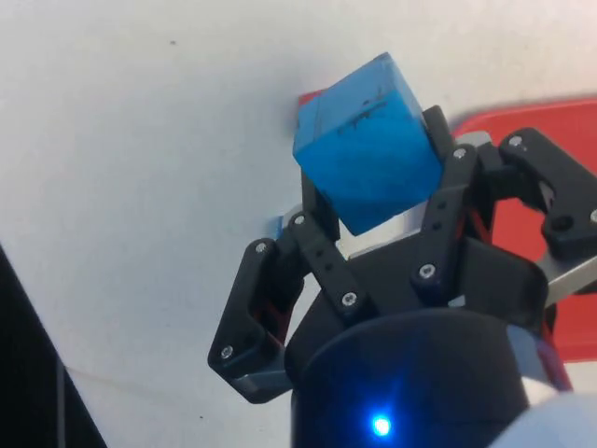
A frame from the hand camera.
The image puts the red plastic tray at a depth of 15.0 inches.
